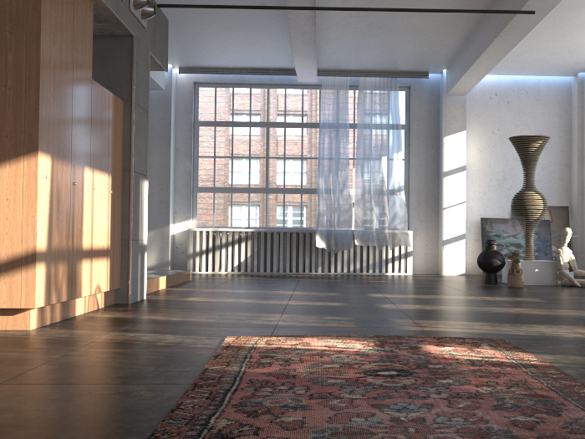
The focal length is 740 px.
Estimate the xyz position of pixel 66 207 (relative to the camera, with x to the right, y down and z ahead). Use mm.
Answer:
(-1771, -92, 5997)

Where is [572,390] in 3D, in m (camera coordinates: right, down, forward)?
(1.24, 0.75, 3.18)

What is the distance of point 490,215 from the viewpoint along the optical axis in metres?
14.5

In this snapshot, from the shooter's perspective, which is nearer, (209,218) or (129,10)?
(129,10)

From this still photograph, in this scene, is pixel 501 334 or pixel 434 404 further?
pixel 501 334

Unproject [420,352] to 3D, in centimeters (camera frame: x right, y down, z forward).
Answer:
(74, 76, 421)

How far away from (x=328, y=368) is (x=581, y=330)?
2.57 metres

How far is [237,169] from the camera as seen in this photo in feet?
48.2

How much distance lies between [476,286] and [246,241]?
16.9 feet

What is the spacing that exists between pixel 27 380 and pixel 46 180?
2.35 m

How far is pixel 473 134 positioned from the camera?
14.6m

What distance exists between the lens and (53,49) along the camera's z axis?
5689 mm

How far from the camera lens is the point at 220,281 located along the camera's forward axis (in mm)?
11688

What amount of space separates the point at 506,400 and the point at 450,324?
9.18ft

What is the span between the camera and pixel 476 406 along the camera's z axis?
287 centimetres

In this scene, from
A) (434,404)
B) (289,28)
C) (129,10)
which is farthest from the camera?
(289,28)

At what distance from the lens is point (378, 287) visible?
10.4 m

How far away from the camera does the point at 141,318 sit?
624 cm

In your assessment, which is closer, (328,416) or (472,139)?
(328,416)

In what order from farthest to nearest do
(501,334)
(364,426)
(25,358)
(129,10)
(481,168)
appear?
(481,168), (129,10), (501,334), (25,358), (364,426)

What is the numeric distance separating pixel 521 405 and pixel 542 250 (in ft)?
39.5

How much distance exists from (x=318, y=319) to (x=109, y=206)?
2.41m

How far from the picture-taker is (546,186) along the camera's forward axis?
47.5 feet
